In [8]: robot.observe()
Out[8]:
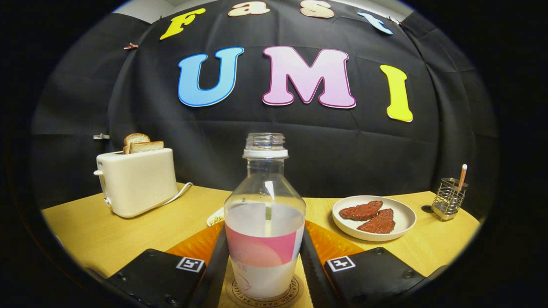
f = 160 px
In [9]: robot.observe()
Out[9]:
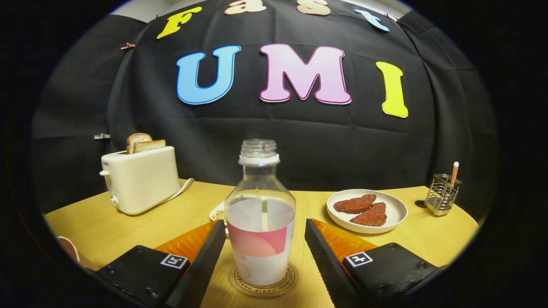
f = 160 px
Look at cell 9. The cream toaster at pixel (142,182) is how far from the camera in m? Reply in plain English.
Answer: The depth is 0.282 metres.
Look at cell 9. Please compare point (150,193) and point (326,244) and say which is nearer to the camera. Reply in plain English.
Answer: It looks like point (326,244) is nearer.
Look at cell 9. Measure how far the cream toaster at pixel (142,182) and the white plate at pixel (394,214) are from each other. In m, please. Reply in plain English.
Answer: It comes to 0.594 metres.
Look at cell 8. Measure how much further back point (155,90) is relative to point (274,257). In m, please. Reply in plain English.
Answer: I'd say 0.503 metres.
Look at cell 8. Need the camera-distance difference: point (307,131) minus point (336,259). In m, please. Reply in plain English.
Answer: Something like 0.475 metres.
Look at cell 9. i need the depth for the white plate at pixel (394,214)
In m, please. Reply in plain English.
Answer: Somewhere near 0.270 metres.
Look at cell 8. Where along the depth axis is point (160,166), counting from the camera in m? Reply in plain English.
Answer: I'd say 0.342 metres.
